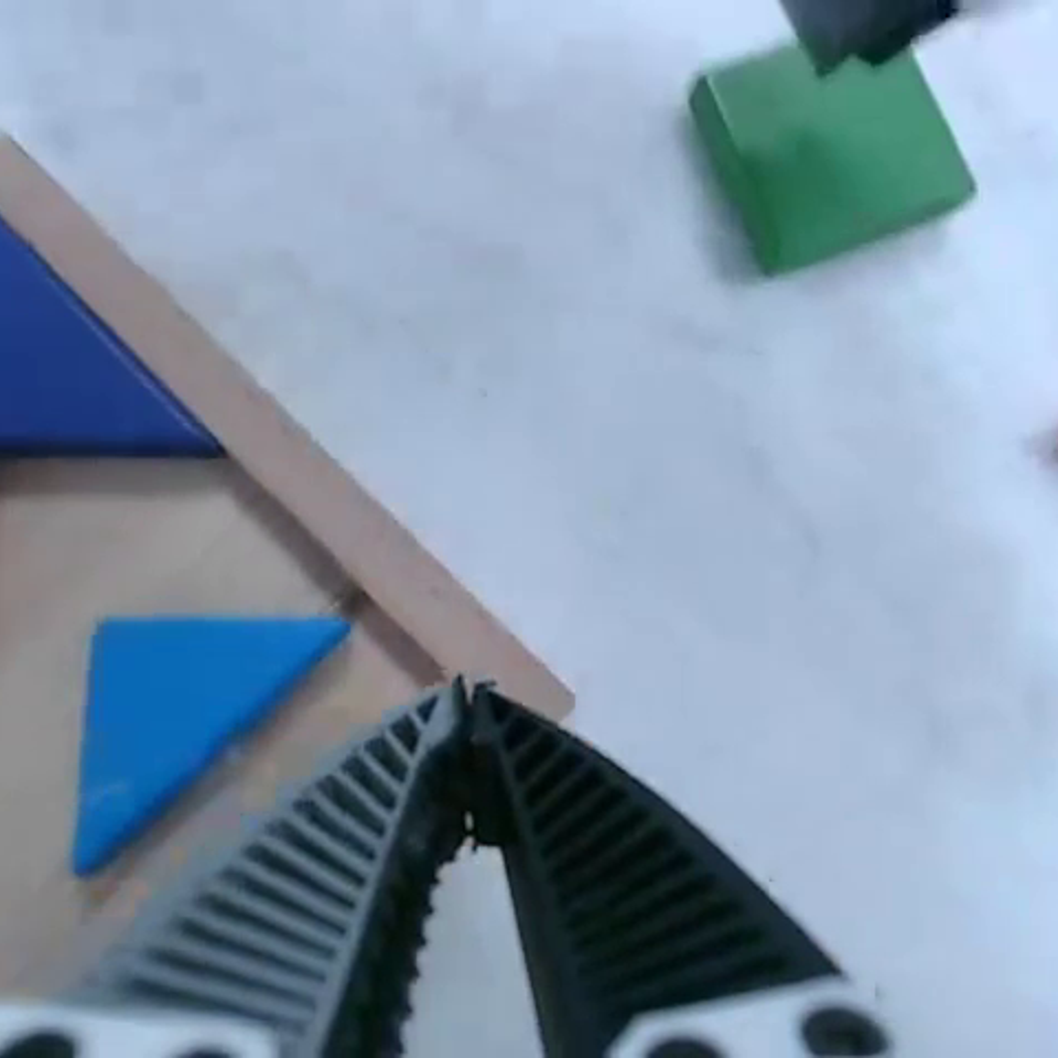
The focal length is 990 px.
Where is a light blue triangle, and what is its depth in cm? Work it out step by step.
Position in the image: (179, 695)
Edge pixels: (98, 624), (217, 754)
Span in pixels = sqrt((217 - 98)^2 + (754 - 624)^2) = 176 px
Physical span ≈ 2.4 cm
Distance from the camera = focal length * physical span / span in pixels = 990 * 2.4 / 176 = 13.5 cm
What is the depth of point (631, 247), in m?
0.162
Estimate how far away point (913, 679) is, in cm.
15.3
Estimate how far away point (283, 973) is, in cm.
8.2
